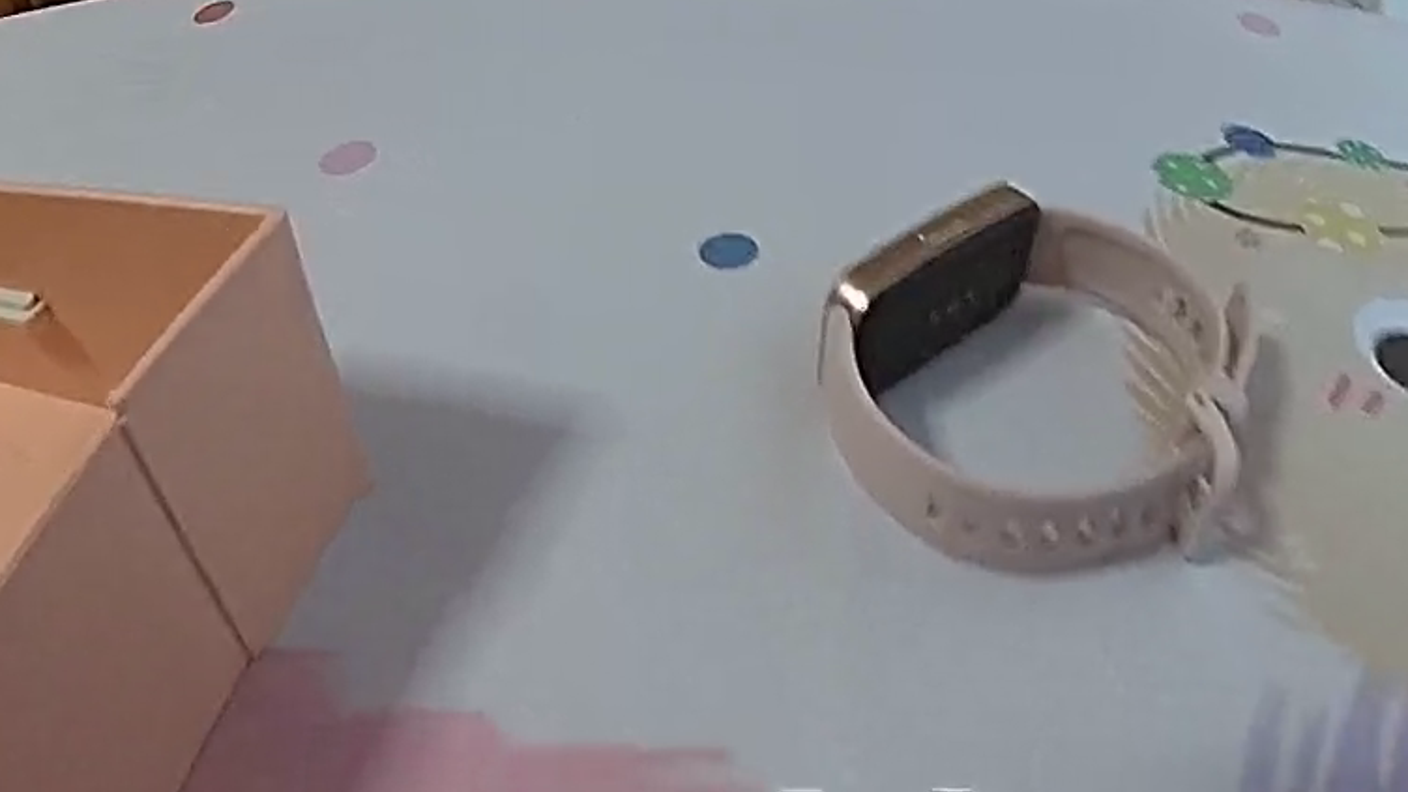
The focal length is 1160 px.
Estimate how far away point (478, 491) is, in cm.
16.2
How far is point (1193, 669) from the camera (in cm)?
15.0
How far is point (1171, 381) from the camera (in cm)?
18.4
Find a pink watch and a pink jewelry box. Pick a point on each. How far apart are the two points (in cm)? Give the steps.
Pink watch: pixel (955, 272), depth ~ 16.9 cm
Pink jewelry box: pixel (145, 450), depth ~ 11.0 cm
Difference in the image plane ~ 9.8 cm
Depth difference = 16.9 - 11.0 = 5.9 cm
Straight-line distance = sqrt(difference in the image plane**2 + depth difference**2) = sqrt(9.8**2 + 5.9**2) = 11.4 cm
